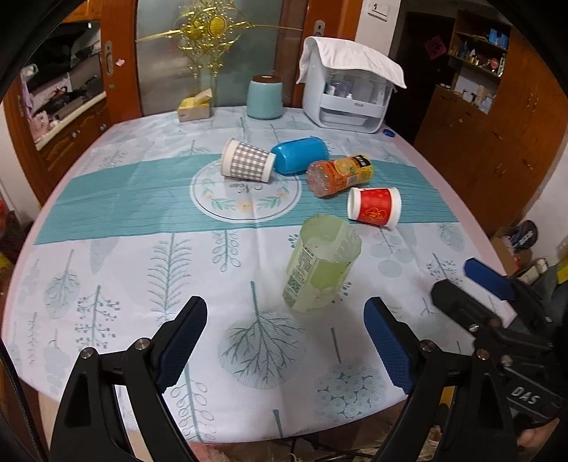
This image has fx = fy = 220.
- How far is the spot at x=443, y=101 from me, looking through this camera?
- about 133.8 centimeters
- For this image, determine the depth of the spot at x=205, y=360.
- about 19.8 centimeters
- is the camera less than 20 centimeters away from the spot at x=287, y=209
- no
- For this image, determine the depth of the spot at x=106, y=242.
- about 26.6 centimeters
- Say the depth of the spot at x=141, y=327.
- about 20.4 centimeters
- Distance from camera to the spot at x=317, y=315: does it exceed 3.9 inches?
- yes
